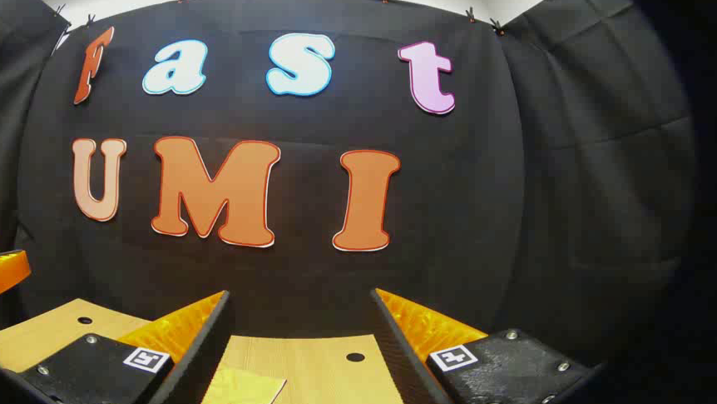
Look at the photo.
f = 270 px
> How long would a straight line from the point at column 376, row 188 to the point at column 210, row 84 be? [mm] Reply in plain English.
The estimated distance from the point at column 210, row 84 to the point at column 376, row 188 is 610 millimeters.
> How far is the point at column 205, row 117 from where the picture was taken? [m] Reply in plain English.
Along the camera's viewing axis, the point at column 205, row 117 is 0.633 meters out.
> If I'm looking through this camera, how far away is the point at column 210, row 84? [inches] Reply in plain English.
Looking through the camera, the point at column 210, row 84 is about 24.9 inches away.
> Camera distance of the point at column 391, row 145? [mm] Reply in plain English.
The point at column 391, row 145 is at a depth of 764 millimeters.
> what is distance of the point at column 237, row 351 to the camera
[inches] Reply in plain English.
The z-distance from the camera to the point at column 237, row 351 is 22.6 inches.
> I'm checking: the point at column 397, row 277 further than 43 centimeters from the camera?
Yes.
